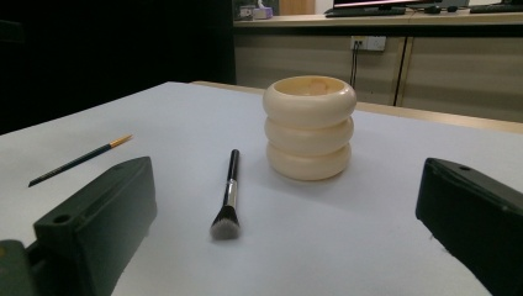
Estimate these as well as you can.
**For this image, determine the depth of the thin pencil.**
I'd estimate 431 millimeters.

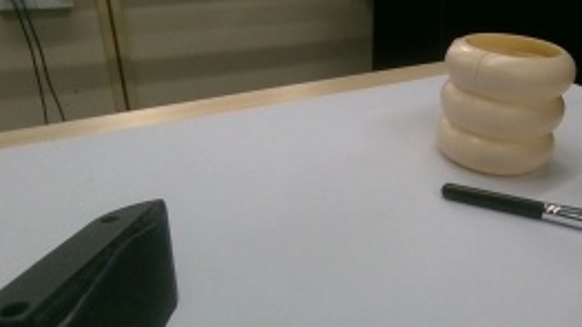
**For this image, determine the depth of the cream holder.**
I'd estimate 353 millimeters.

